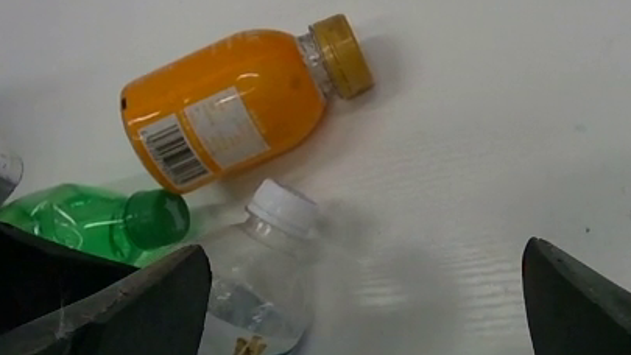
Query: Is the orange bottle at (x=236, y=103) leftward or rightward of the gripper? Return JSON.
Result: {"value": "left"}
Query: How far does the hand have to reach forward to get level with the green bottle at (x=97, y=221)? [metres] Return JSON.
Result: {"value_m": 0.108}
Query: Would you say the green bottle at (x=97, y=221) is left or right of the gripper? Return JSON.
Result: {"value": "left"}
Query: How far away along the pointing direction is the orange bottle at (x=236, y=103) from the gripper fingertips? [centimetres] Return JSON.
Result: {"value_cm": 13.2}
